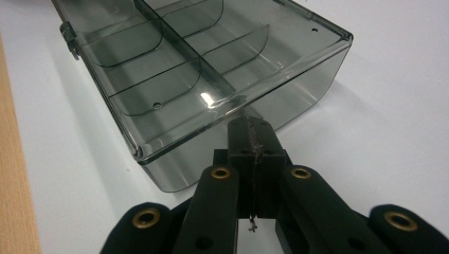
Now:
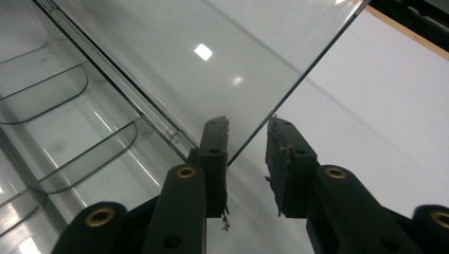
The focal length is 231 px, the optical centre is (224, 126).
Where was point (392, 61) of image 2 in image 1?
out of view
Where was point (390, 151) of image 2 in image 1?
out of view
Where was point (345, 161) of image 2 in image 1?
out of view
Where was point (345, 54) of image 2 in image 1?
out of view
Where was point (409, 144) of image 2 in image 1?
out of view
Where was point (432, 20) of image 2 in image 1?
out of view
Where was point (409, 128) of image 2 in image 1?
out of view
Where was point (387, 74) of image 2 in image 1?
out of view
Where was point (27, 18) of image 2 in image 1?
out of view
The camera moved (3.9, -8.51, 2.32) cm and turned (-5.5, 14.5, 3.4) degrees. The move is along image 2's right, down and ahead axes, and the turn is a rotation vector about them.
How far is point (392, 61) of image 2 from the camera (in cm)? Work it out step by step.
Same point in image 1: out of view, so can't triangulate
Estimated depth ≈ 25.7 cm
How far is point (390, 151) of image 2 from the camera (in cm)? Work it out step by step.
Same point in image 1: out of view, so can't triangulate
Estimated depth ≈ 19.1 cm
